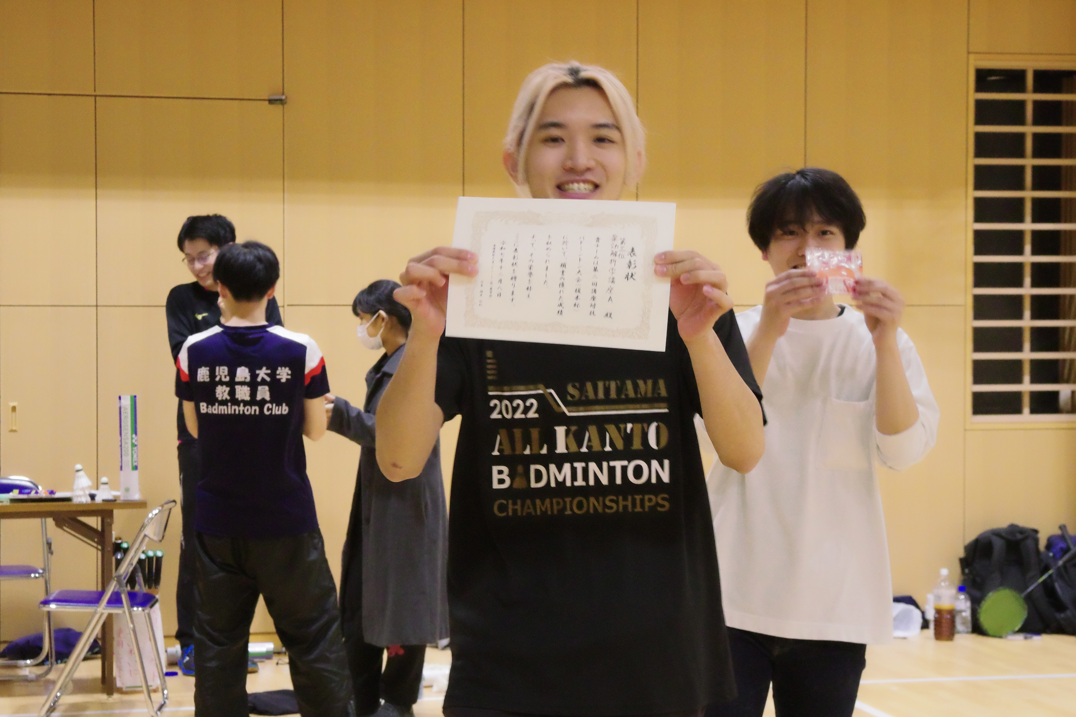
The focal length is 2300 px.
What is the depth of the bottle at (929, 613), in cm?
996.0
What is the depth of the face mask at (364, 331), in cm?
780.0
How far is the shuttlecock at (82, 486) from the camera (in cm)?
830.0
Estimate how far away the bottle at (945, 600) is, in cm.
971.0
